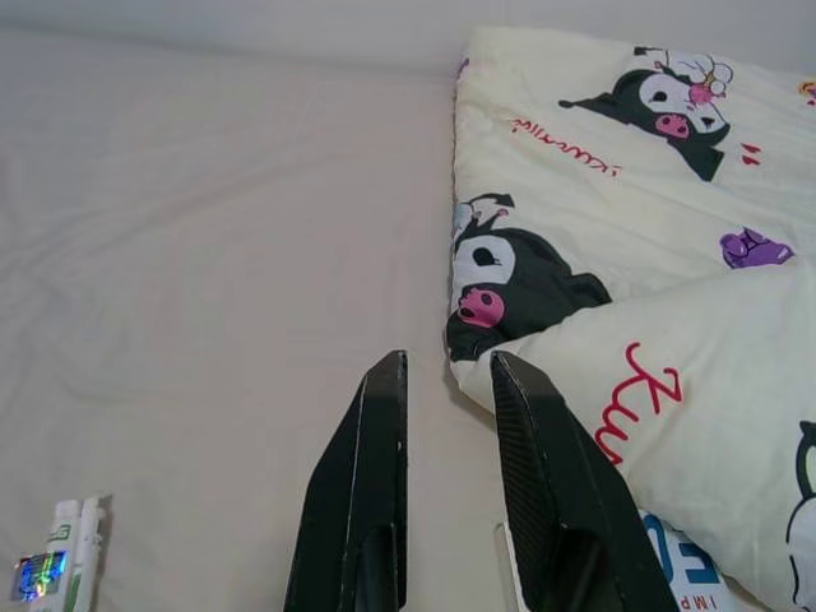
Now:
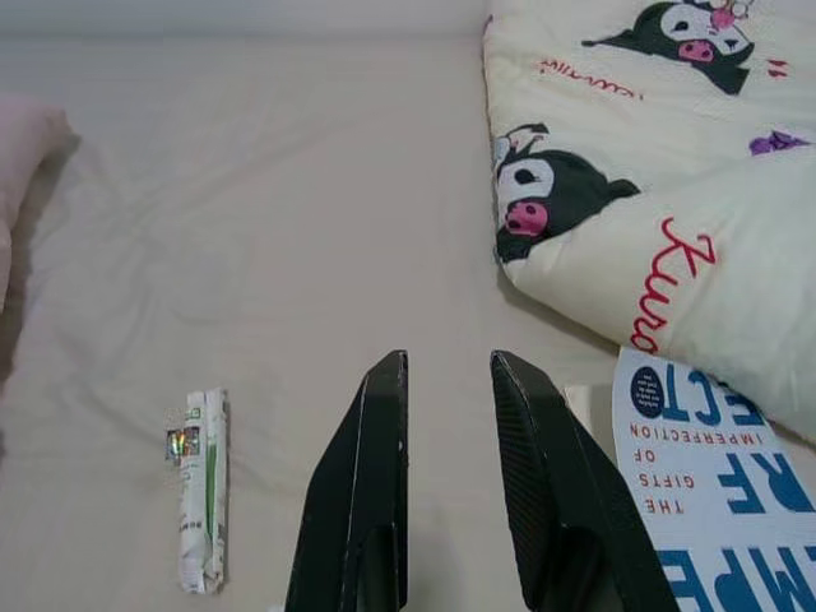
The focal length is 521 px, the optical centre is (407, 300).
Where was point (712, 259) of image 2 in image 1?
[677, 397]
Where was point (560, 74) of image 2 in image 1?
[532, 136]
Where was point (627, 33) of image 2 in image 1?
[606, 98]
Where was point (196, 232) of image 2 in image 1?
[108, 283]
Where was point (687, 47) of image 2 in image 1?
[664, 121]
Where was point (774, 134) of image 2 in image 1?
[746, 232]
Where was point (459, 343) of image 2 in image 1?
hidden
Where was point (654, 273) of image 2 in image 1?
[614, 405]
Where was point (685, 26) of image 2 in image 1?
[663, 97]
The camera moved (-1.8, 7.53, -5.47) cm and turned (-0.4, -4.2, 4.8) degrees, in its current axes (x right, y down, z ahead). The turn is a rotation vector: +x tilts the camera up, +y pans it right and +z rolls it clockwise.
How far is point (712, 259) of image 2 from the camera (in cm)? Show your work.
In image 1: (677, 397)
Lens distortion: small
Without the rotation = (677, 397) rotated by (0.4, 4.2, -4.8) degrees = (735, 372)
Disparity in y = 372 − 259 = 113 px
Pixels from centre = 372 − 300 = 72 px
Depth = (focal length × move down − pixels from centre × move ahead) ÷ disparity = (521 × 7.53 − 72 × (-5.47)) ÷ 113 = (3923.13 − (-393.84)) ÷ 113 = 4316.97 ÷ 113 = 38.2 cm
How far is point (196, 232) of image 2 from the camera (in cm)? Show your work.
In image 1: (108, 283)
Lens distortion: small
Without the rotation = (108, 283) rotated by (0.4, 4.2, -4.8) degrees = (156, 303)
Disparity in y = 303 − 232 = 71 px
Pixels from centre = 303 − 300 = 3 px
Depth = (focal length × move down − pixels from centre × move ahead) ÷ disparity = (521 × 7.53 − 3 × (-5.47)) ÷ 71 = (3923.13 − (-16.41)) ÷ 71 = 3939.54 ÷ 71 = 55.5 cm
